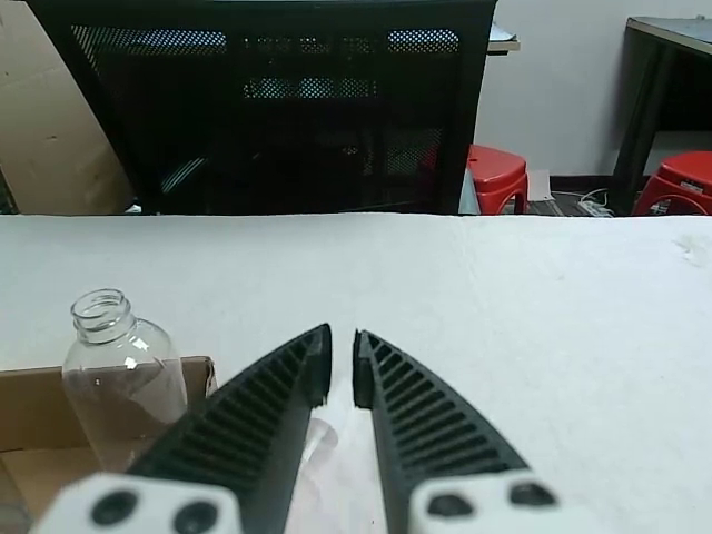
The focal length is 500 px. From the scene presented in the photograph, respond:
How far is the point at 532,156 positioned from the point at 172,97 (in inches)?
79.59

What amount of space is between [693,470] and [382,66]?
0.436 metres

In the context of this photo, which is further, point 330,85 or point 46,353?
point 330,85

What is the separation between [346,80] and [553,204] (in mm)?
1924

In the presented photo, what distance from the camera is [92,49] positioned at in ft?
1.736

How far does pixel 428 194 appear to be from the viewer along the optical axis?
67.0cm

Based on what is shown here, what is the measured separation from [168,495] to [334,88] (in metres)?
0.529

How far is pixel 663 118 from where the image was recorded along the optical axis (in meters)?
2.001

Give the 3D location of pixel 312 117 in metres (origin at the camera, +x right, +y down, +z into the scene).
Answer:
(-0.062, -0.174, 0.580)

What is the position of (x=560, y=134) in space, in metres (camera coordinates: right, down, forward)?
(0.865, -0.594, 2.236)

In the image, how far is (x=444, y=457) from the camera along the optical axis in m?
0.089

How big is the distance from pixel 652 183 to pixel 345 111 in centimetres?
134.5

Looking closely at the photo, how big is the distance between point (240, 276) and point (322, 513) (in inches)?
8.46

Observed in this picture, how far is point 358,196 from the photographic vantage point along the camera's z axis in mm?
668

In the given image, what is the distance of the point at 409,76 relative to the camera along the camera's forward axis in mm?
529

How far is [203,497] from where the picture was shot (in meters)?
0.072

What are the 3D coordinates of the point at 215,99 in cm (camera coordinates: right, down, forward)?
(-16.9, -18.9, 56.6)

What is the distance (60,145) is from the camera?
1277mm

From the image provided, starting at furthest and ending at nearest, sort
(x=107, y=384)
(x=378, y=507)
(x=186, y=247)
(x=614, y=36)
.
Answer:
1. (x=614, y=36)
2. (x=186, y=247)
3. (x=378, y=507)
4. (x=107, y=384)

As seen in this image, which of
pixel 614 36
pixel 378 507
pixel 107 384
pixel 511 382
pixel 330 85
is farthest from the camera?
pixel 614 36

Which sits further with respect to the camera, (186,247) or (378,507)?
(186,247)

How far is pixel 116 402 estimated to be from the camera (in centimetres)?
18.2
